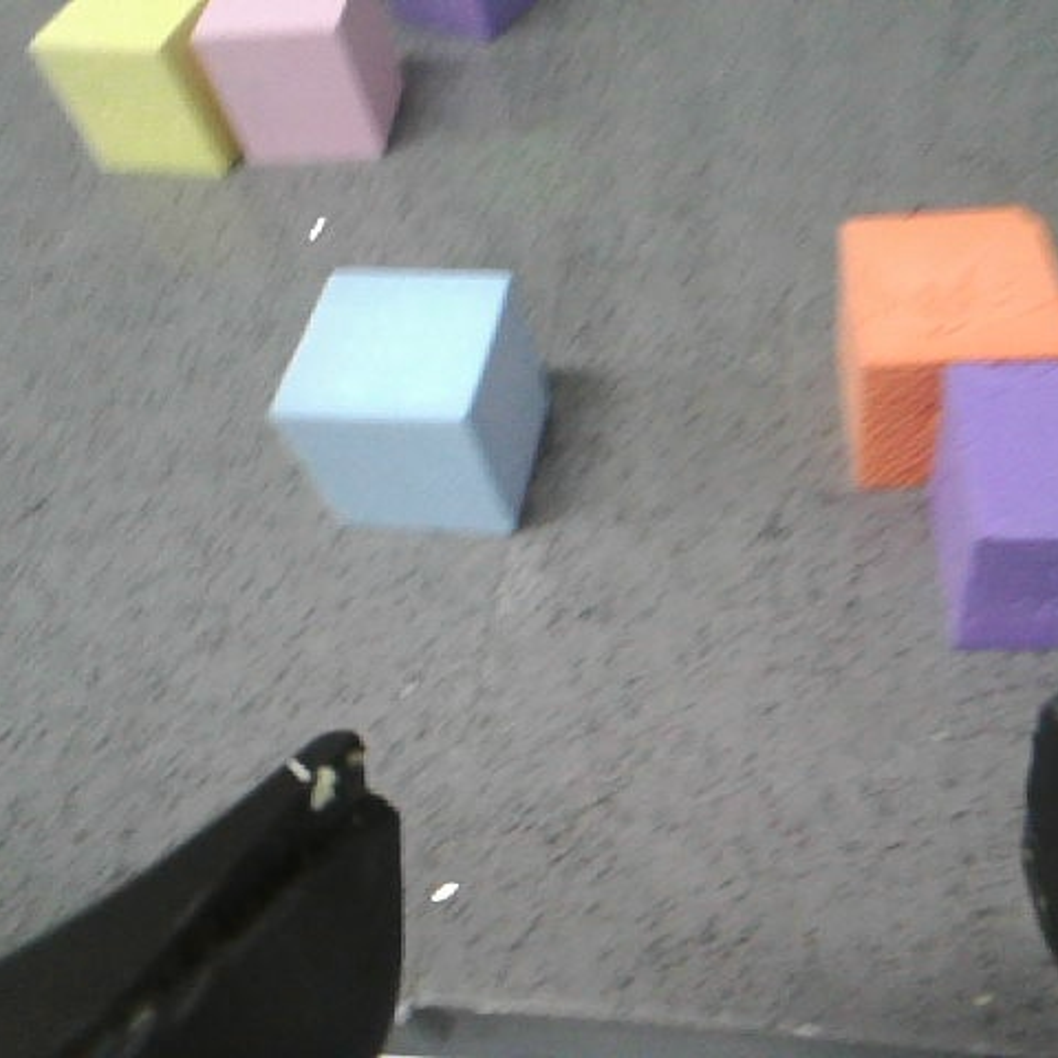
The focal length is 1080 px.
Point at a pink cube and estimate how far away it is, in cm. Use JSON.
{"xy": [303, 71], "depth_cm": 44.3}
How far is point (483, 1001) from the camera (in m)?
0.27
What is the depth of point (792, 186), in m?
0.44
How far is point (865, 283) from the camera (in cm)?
32.1
